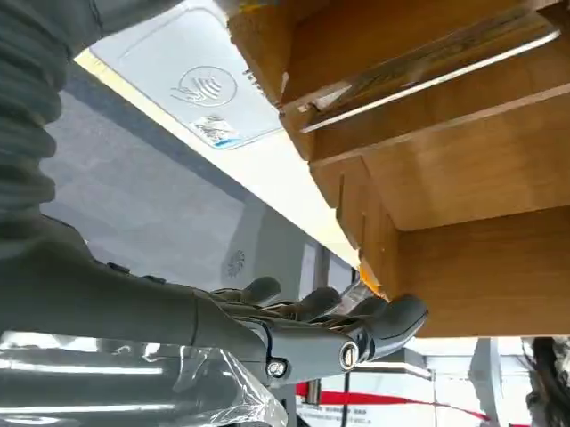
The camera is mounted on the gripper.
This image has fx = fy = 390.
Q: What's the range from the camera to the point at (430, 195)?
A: 0.198 metres.
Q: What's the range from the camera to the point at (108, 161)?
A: 1.740 metres.
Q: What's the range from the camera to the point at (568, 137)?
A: 0.155 metres.
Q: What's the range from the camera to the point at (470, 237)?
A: 0.197 metres.
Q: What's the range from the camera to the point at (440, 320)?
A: 0.188 metres.
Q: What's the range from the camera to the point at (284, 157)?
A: 0.309 metres.
